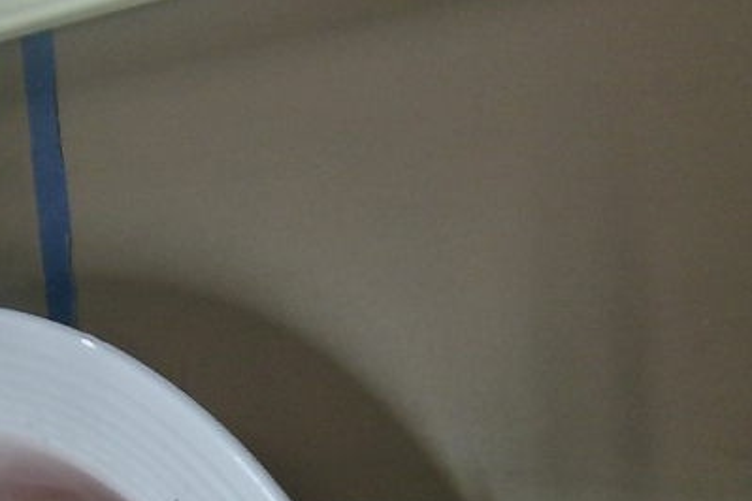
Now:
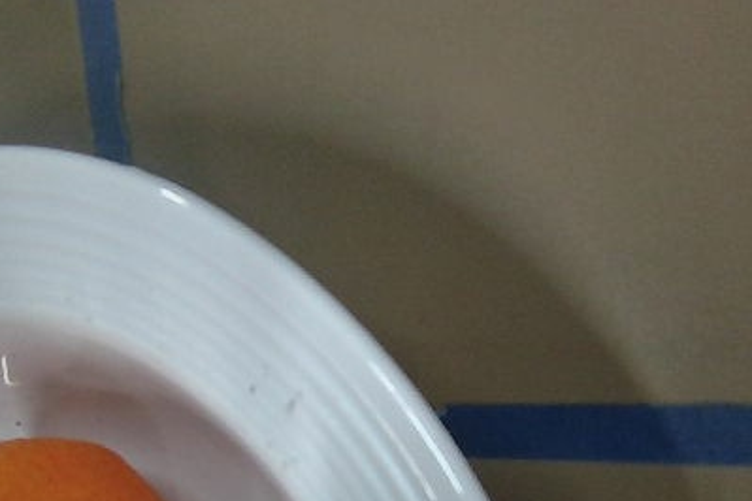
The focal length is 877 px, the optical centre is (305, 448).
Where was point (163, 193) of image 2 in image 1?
[105, 352]
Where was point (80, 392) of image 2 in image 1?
[31, 488]
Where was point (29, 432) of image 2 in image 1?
out of view
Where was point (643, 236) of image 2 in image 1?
[463, 392]
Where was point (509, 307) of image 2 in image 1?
[370, 436]
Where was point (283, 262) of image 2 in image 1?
[200, 411]
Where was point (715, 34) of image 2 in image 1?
[508, 257]
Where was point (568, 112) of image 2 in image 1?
[410, 300]
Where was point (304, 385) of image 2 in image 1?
[215, 500]
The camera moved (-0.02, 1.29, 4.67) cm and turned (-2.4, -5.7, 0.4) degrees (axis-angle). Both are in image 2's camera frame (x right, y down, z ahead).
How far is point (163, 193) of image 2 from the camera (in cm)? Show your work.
In image 1: (105, 352)
Lens distortion: small
Corrected for the turn = (105, 352) rotated by (2.4, 5.7, -0.4) degrees = (193, 318)
Disparity in y = 318 - 193 = 125 px
Pixels from centre = 318 - 448 = -130 px
Depth = (focal length × move down - pixels from centre × move ahead) / disparity = (877 × 1.29 - (-130) × 4.67) / 125 = (1131.33 - (-607.1)) / 125 = 1738.43 / 125 = 13.9 cm
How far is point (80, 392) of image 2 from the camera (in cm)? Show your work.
In image 1: (31, 488)
Lens distortion: small
Corrected for the turn = (31, 488) rotated by (2.4, 5.7, -0.4) degrees = (125, 452)
Disparity in y = 452 - 392 = 60 px
Pixels from centre = 452 - 448 = 4 px
Depth = (focal length × move down - pixels from centre × move ahead) / disparity = (877 × 1.29 - 4 × 4.67) / 60 = (1131.33 - 18.68) / 60 = 1112.65 / 60 = 18.5 cm
